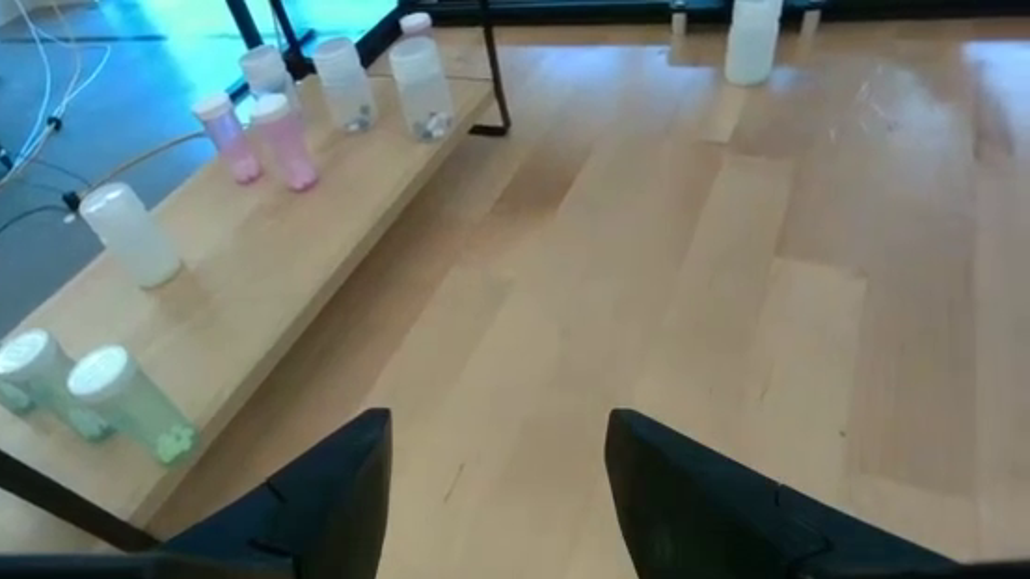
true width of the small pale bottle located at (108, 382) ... 0.9 inches
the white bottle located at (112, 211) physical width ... 1.4 inches
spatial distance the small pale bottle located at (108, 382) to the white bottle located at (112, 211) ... 6.2 inches
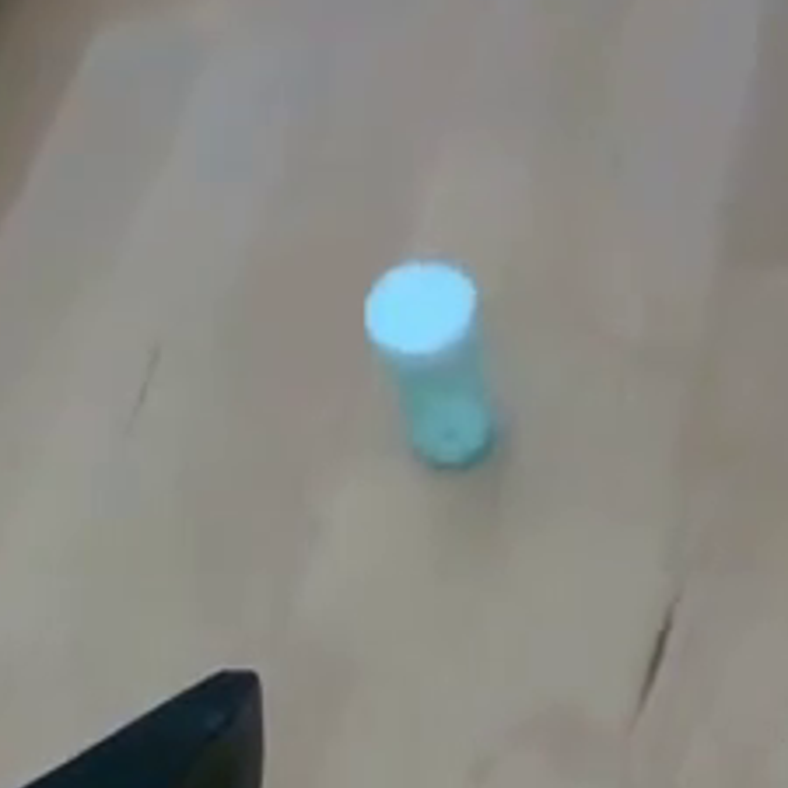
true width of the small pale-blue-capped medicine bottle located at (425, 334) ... 0.9 inches
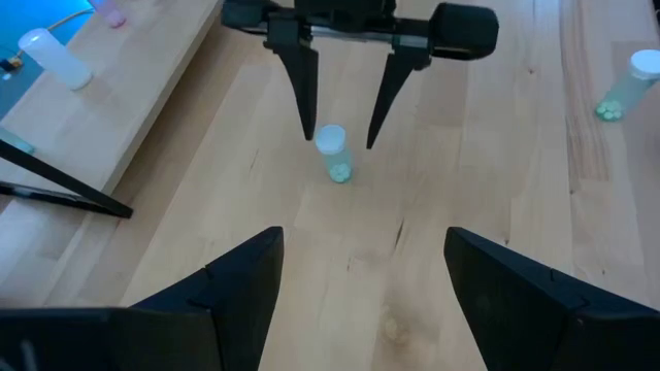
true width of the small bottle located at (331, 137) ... 0.9 inches
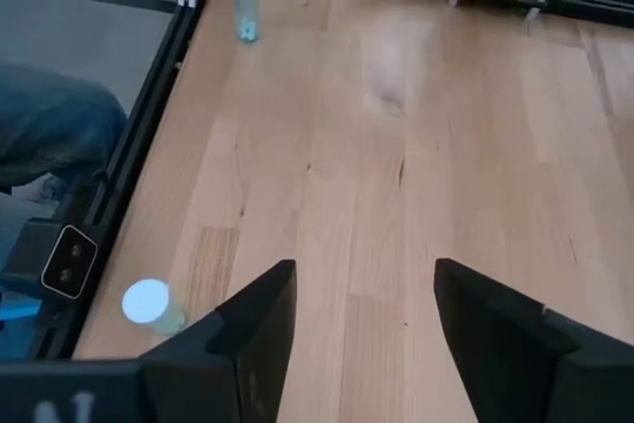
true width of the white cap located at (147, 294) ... 1.1 inches
